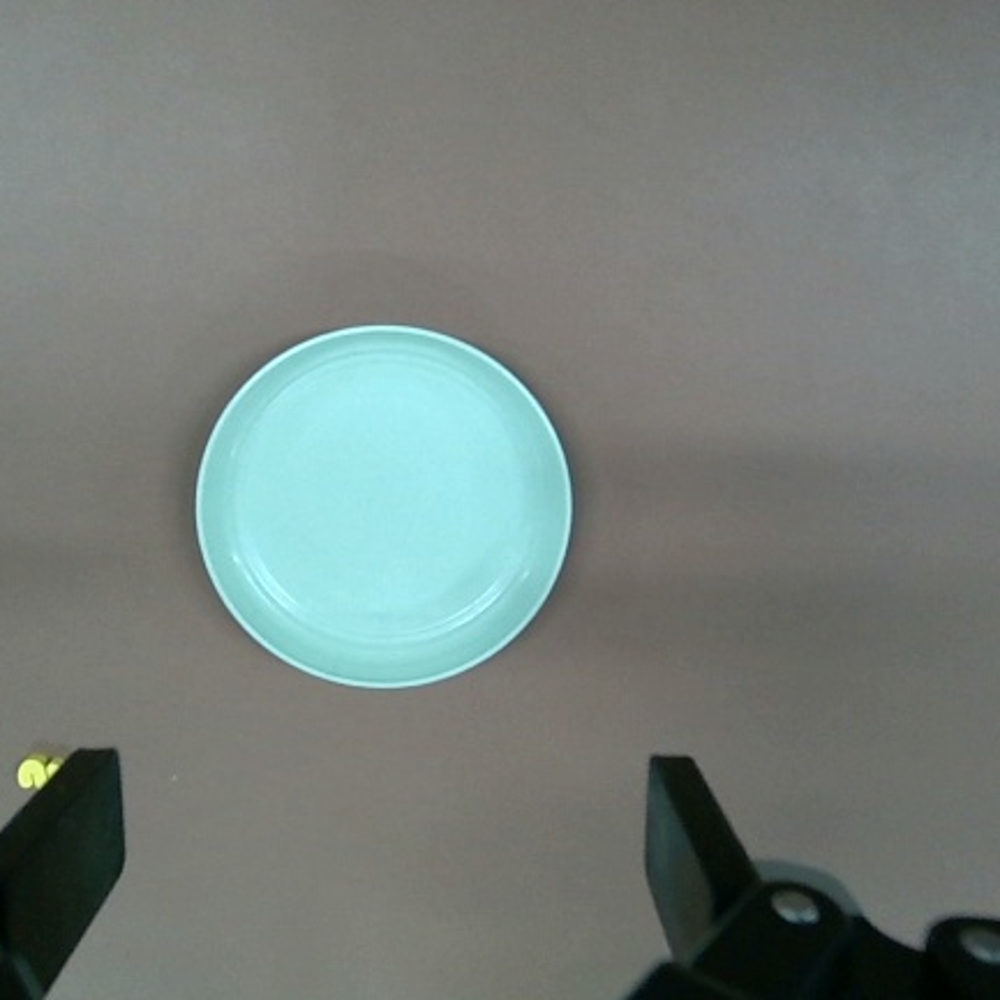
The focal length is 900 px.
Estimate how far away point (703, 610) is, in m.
0.514
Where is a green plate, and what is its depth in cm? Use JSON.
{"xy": [384, 506], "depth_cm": 49.3}
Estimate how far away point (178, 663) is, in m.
0.513
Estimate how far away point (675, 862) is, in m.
0.130
